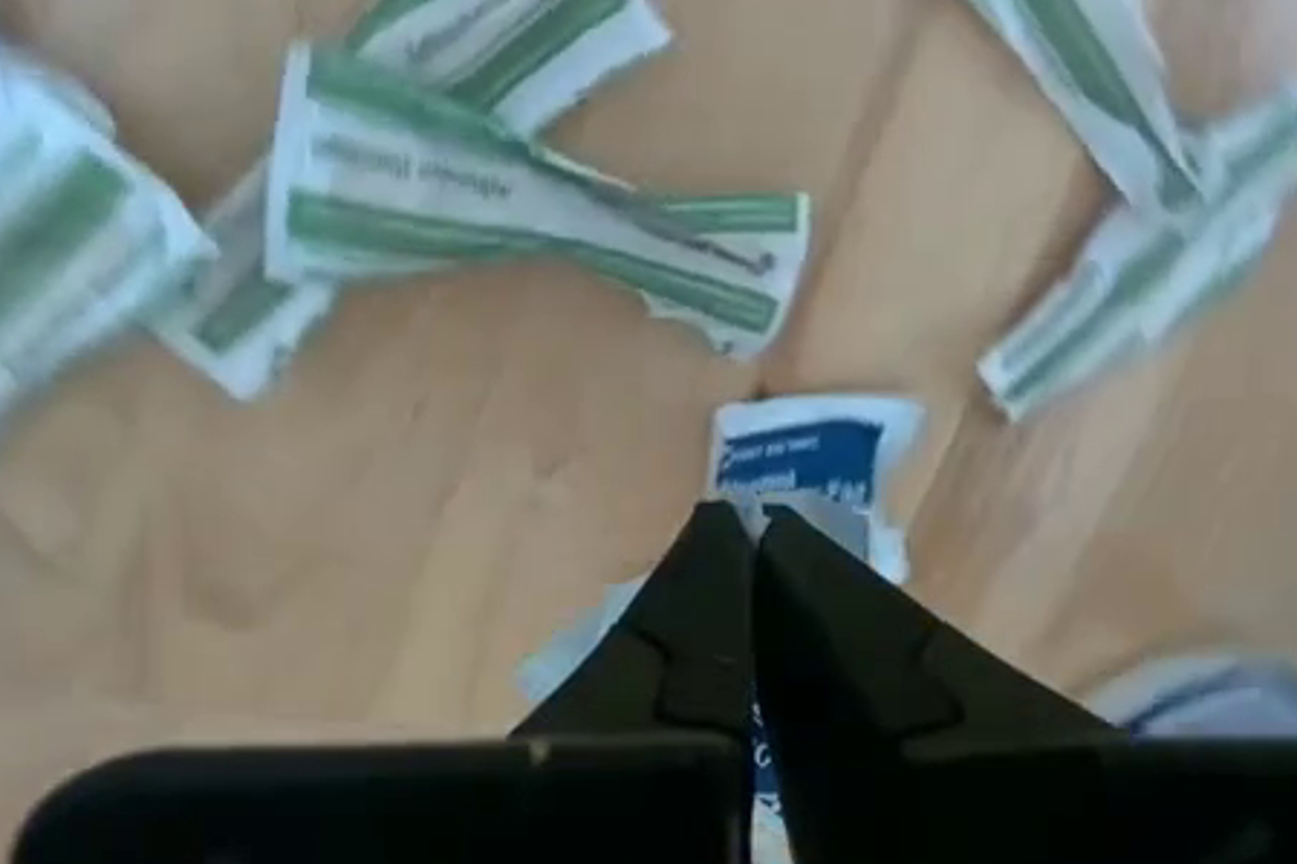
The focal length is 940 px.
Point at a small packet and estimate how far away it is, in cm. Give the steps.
Pixel: (408, 189)
Edge pixels: (274, 157), (807, 247)
Size in the image = sqrt((807 - 274)**2 + (247 - 157)**2) = 541 px
True size ~ 8.5 cm
Distance from the camera = focal length * true size / size in the image = 940 * 8.5 / 541 = 14.8 cm
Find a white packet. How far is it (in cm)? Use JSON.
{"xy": [512, 21], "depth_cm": 13.7}
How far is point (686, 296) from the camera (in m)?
0.157
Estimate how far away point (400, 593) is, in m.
0.164
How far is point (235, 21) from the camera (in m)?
0.130
